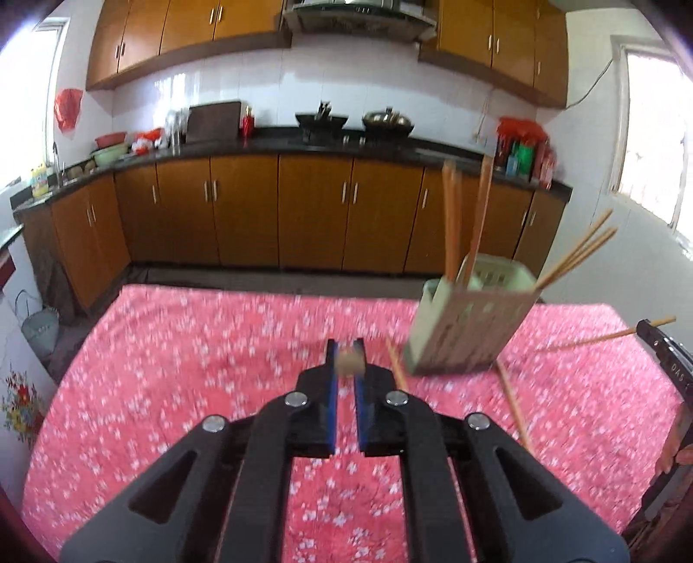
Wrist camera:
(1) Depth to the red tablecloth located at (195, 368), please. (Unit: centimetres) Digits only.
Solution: 27.6
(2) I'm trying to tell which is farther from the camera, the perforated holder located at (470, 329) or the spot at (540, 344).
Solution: spot at (540, 344)
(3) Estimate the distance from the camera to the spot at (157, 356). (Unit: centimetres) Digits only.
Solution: 27.7
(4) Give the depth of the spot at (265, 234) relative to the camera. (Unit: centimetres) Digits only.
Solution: 144.4
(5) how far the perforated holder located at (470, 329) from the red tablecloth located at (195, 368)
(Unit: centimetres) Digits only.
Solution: 32.5
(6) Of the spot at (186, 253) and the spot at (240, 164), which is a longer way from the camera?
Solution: spot at (186, 253)
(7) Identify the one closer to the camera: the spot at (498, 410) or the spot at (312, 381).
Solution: spot at (312, 381)
